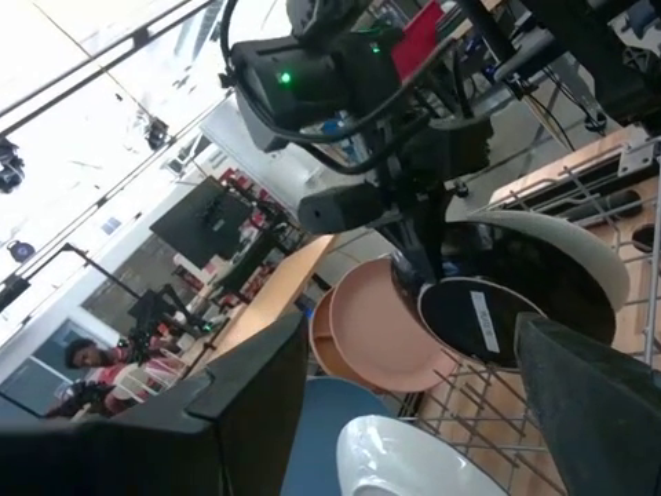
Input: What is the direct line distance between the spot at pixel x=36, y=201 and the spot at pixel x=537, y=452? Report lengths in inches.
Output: About 185.2 in.
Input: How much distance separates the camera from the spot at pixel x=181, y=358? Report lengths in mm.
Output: 2771 mm.
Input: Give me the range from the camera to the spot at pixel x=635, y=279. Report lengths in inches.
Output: 19.7 in from the camera.
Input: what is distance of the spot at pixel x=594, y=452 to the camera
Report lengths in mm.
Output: Looks like 71 mm.
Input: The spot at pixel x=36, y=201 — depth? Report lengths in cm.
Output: Around 417.9 cm.
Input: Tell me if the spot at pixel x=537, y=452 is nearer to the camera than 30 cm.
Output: No
